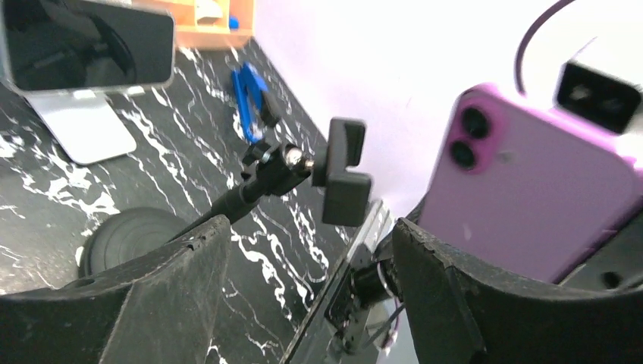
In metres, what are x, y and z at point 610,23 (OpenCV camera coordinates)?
(0.462, -0.252, 0.508)

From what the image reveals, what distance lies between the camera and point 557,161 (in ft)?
0.379

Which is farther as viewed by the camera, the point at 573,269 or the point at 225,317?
the point at 225,317

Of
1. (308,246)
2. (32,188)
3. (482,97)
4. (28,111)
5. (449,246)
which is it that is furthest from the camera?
(308,246)

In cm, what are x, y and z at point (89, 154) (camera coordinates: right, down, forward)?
(-21.3, -2.9, 30.6)

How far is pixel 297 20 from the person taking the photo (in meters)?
0.691

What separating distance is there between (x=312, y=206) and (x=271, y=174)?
1.131ft

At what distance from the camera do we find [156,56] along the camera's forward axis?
0.323m

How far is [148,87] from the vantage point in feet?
1.076

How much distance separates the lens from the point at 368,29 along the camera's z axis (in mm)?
647

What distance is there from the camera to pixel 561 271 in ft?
0.442

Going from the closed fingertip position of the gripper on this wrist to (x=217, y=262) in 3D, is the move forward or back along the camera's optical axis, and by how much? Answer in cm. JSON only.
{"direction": "back", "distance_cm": 2.0}

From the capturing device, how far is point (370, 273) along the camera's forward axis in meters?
0.498

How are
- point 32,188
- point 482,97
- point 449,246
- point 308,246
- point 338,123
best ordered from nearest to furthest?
1. point 449,246
2. point 482,97
3. point 338,123
4. point 32,188
5. point 308,246

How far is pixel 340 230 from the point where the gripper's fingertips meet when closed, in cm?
44.9

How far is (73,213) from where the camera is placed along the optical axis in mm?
276

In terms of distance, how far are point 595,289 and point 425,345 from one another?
4.68 inches

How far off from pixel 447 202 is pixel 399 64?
54.8 cm

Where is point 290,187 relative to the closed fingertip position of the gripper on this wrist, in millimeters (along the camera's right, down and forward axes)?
(-15, -16, 79)

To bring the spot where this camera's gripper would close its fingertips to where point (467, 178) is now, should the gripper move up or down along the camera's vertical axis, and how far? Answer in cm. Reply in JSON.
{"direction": "up", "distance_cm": 2.1}

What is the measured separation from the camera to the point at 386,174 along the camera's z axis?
29.00 inches

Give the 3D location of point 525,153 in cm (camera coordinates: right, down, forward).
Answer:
(8.0, -1.2, 12.4)

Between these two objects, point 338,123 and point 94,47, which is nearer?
point 338,123

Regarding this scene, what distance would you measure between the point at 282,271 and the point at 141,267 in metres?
0.357

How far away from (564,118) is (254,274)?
1.142ft

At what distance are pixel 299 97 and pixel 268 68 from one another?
9.3 centimetres
